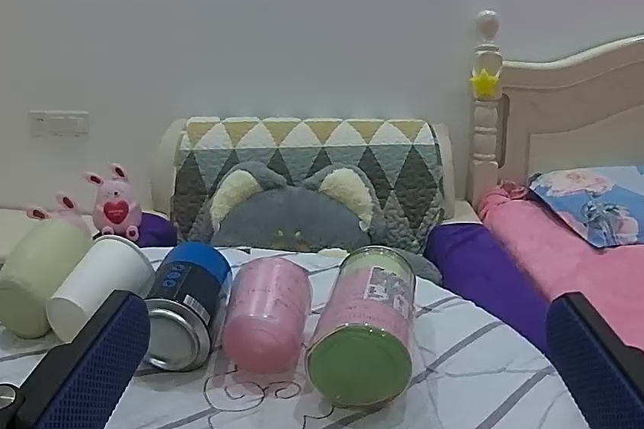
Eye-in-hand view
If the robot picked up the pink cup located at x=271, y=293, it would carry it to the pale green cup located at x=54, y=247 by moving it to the left in the frame.
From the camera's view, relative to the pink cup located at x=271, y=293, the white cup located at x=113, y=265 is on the left.
